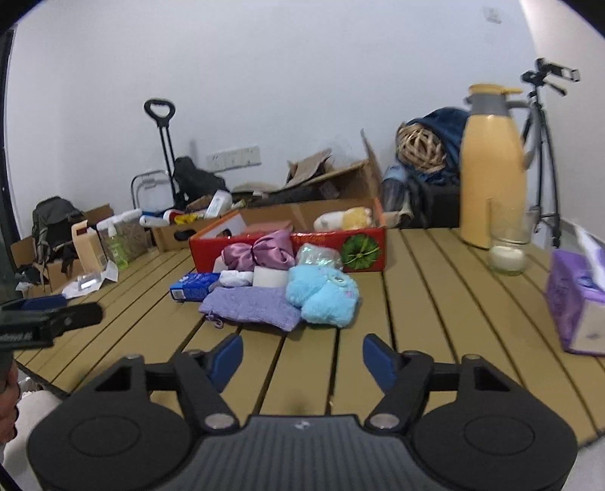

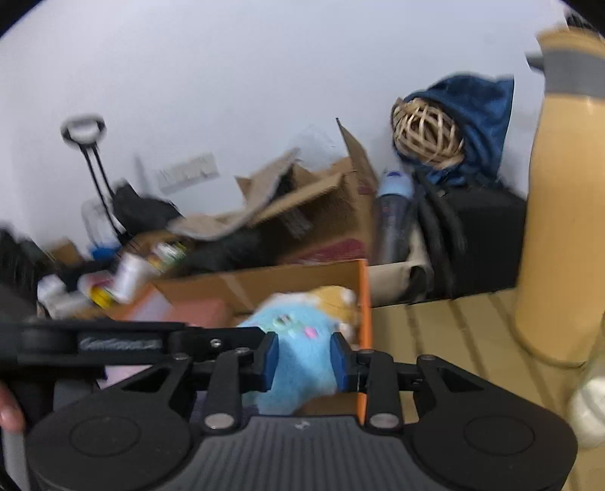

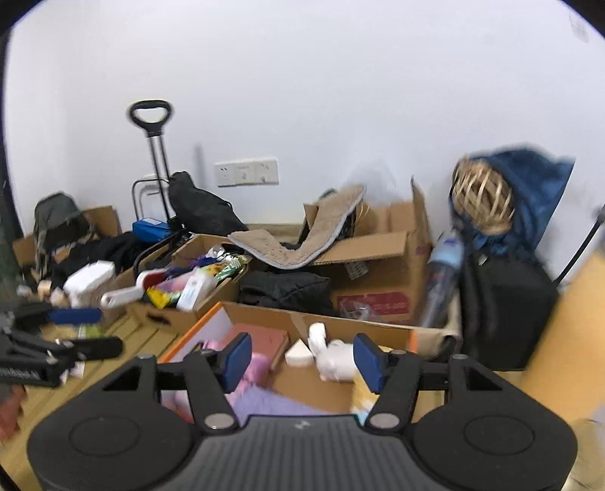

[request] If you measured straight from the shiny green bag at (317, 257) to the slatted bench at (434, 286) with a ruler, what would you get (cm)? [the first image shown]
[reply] 16.2 centimetres
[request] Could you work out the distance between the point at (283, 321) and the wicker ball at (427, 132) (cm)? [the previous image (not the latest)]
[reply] 63.3 centimetres
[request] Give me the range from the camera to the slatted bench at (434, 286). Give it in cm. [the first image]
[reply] 34.6 centimetres
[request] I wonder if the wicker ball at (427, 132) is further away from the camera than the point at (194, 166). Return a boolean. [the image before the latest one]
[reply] false
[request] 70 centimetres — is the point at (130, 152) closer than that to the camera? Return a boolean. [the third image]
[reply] false
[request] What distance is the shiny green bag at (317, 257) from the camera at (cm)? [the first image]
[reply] 35.6 centimetres
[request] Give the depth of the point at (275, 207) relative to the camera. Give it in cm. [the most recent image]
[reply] 96.6 centimetres
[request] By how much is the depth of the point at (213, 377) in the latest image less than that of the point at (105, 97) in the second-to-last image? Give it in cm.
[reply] 64.9 centimetres
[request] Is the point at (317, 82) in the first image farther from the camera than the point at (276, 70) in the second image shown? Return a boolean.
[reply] true
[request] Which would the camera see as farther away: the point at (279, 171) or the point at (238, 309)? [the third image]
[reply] the point at (279, 171)
